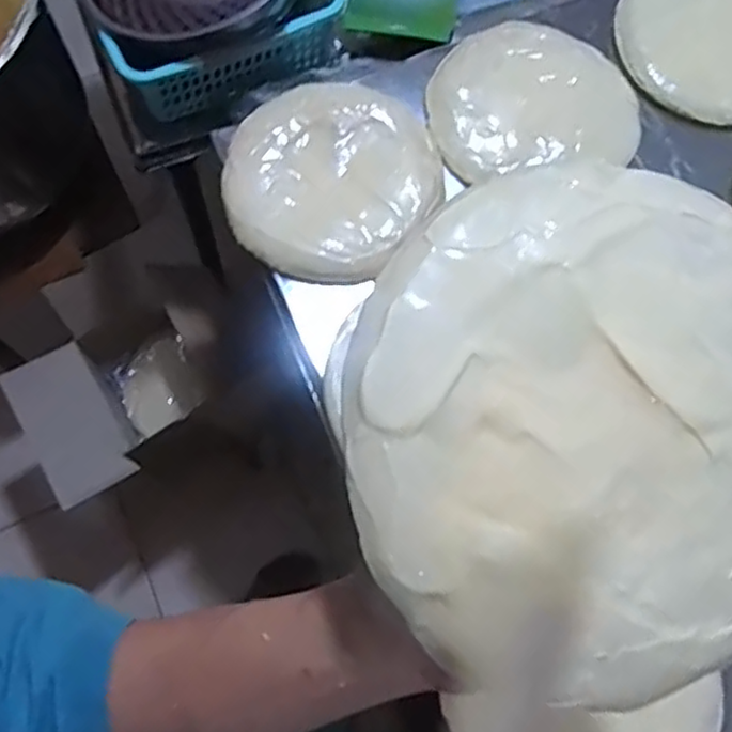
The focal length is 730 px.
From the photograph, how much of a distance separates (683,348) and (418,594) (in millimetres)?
128

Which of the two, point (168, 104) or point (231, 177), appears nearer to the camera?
point (231, 177)

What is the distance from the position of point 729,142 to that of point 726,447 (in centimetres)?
55.2

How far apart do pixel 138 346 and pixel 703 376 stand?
39.77 inches

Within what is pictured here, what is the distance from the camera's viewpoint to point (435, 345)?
24.5 cm

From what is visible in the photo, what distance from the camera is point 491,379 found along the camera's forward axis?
248 mm

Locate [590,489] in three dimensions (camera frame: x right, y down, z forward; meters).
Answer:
(0.075, 0.041, 0.253)

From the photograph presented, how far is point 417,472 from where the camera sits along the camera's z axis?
242mm

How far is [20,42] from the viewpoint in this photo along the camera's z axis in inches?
27.41

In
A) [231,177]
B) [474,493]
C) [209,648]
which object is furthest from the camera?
[231,177]

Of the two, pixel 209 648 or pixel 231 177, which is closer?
pixel 209 648

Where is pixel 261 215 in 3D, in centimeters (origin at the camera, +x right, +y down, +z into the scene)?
(-9.5, -13.7, 64.9)

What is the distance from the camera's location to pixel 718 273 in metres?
0.274

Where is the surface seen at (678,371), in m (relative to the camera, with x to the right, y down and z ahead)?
(0.111, 0.001, 0.265)

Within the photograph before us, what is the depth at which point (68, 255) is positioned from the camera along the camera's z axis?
100.1 cm

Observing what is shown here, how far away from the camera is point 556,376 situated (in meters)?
0.253

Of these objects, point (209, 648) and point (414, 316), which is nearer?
point (414, 316)

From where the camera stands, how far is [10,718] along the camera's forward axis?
1.036 feet

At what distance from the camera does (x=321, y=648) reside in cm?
28.4

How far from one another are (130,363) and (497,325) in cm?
100.2

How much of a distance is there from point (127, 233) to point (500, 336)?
2.935 feet

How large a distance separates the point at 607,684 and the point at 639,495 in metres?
0.064

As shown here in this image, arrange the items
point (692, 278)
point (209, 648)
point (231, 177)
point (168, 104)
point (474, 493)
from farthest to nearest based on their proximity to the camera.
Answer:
point (168, 104), point (231, 177), point (209, 648), point (692, 278), point (474, 493)
